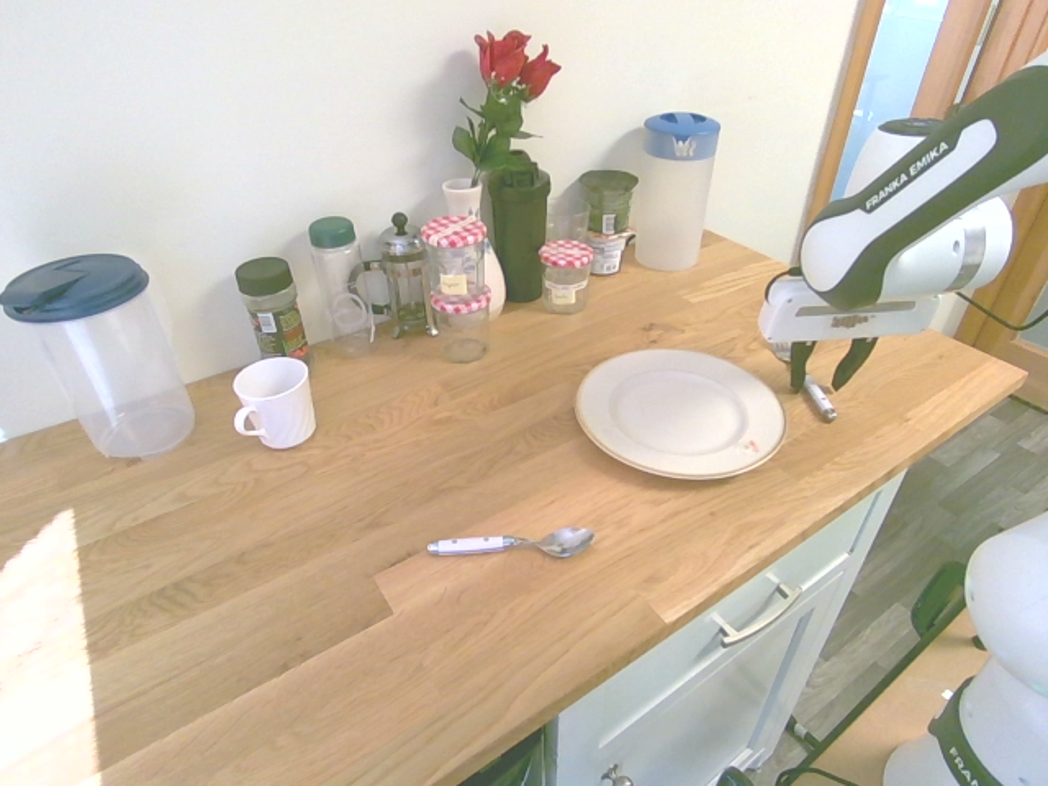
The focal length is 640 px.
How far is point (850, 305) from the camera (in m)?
0.57
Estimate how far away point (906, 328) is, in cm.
75.5
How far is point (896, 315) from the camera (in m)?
0.74
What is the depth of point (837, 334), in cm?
75.8
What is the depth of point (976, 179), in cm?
43.6
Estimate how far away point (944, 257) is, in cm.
54.8
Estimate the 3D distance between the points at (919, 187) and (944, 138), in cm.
3.6
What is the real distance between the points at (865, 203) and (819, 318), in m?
0.23
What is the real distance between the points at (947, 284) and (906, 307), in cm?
17.9
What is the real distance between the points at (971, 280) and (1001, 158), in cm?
18.5
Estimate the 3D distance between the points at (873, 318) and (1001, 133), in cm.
35.0
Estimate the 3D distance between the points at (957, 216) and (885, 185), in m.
0.06
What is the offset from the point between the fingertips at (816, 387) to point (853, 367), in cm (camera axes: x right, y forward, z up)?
3.0, -3.7, 2.4
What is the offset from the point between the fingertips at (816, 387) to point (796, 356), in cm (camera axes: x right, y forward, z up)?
-4.8, -5.1, 3.8
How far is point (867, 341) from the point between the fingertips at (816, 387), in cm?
9.2
